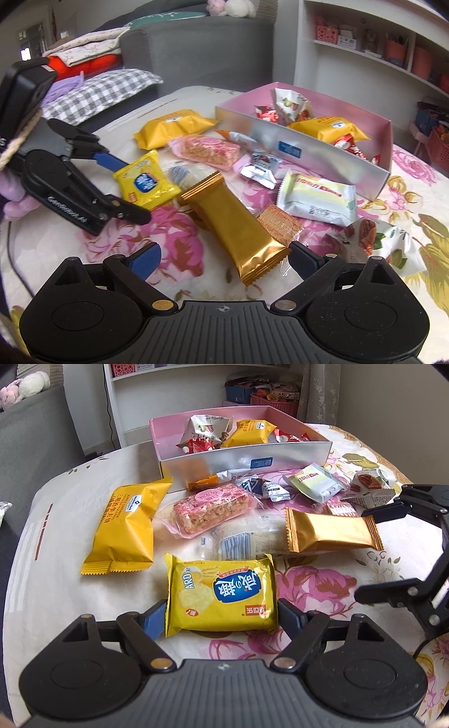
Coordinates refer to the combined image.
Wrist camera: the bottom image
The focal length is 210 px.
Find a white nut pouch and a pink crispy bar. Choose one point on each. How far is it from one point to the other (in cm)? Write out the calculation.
White nut pouch: at (206, 426), depth ≈ 27.7 cm
Pink crispy bar: at (212, 511), depth ≈ 19.0 cm
Offset across the image ≈ 15.5 cm
Depth offset = 27.7 - 19.0 = 8.7 cm
Total distance = sqrt(offset across the image^2 + depth offset^2) = sqrt(15.5^2 + 8.7^2) = 17.8 cm
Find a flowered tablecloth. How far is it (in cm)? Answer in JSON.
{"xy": [323, 588], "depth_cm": 16.8}
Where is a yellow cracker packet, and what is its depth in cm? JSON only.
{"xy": [220, 595], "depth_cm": 14.4}
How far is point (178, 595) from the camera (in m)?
0.145
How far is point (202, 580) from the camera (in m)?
0.150
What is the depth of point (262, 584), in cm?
14.8
